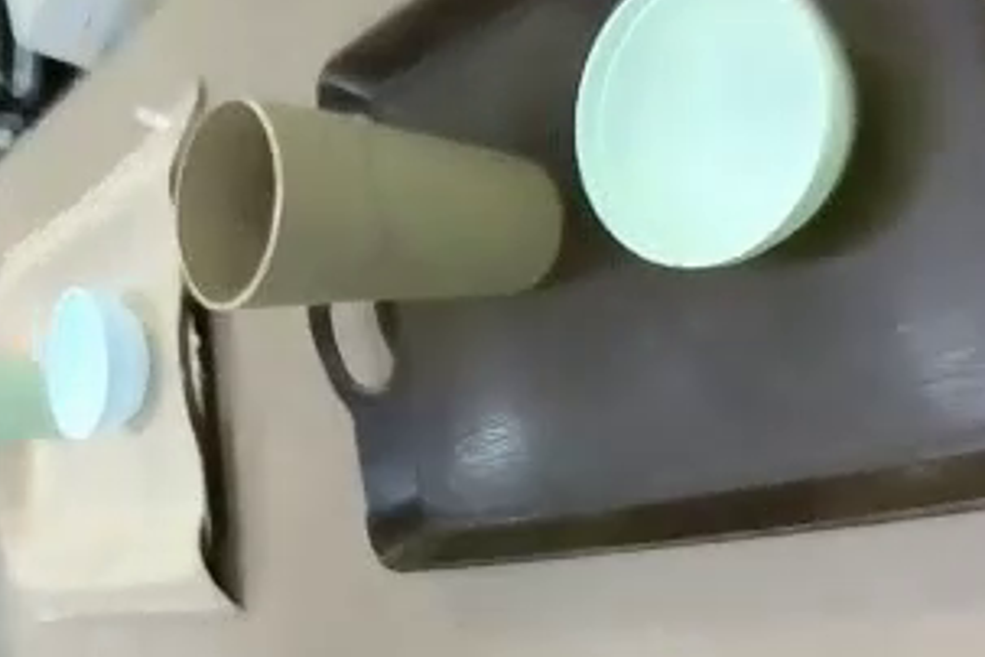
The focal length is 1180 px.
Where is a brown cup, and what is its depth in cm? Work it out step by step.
Location: (368, 209)
Opposite edges: (367, 115), (367, 300)
Apparent size = 300 − 115 = 185 px
Real size ≈ 7.7 cm
Depth = focal length × real size ÷ apparent size = 1180 × 7.7 ÷ 185 = 49.1 cm
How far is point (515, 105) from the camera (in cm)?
56.9
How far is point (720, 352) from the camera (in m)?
0.496
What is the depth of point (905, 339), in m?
0.411
